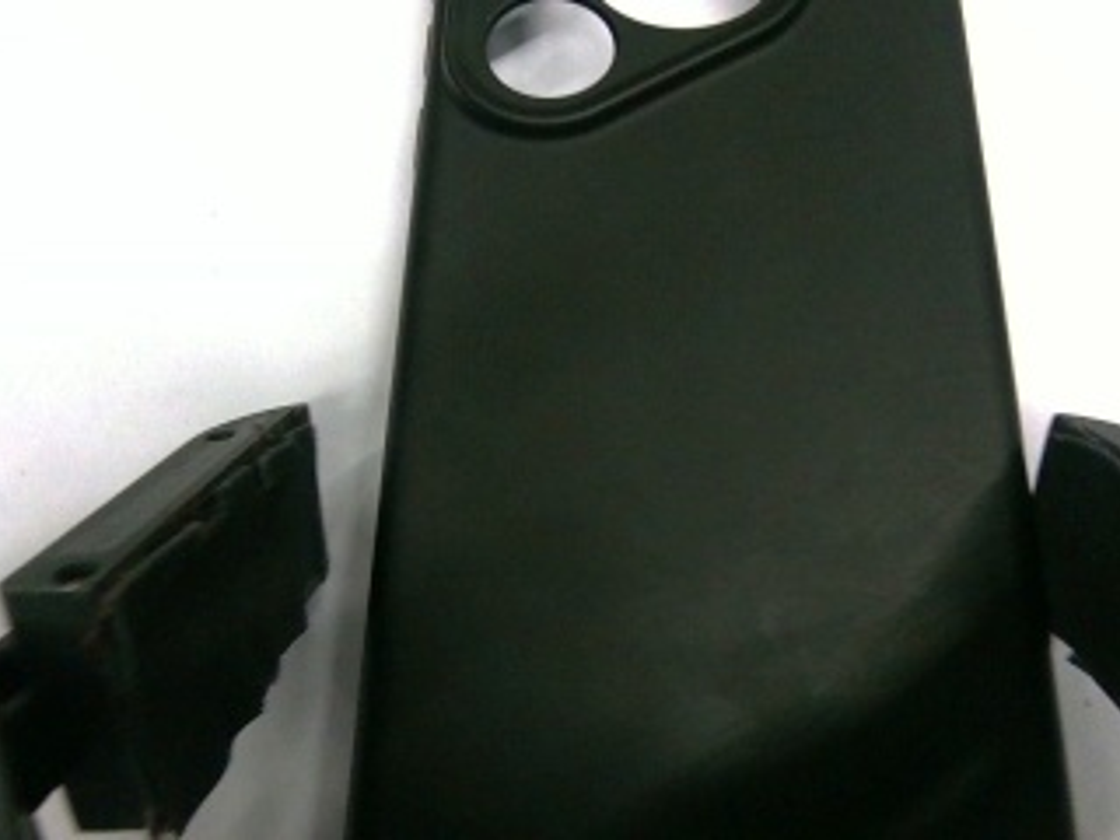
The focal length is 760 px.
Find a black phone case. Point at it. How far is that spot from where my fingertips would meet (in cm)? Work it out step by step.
Where the fingertips would meet: at (667, 471), depth ~ 11.4 cm
Black phone case: at (708, 638), depth ~ 8.3 cm
Ahead = object depth - fingertip depth = 8.3 - 11.4 = -3.1 cm
Right of the fingertips ~ 0.2 cm
Down from the fingertips ~ 1.6 cm
Straight-line distance = sqrt(ahead**2 + right**2 + down**2) = sqrt((-3.1)**2 + 0.2**2 + 1.6**2) = 3.5 cm
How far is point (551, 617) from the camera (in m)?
0.084
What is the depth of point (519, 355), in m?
0.092
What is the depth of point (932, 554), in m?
0.084
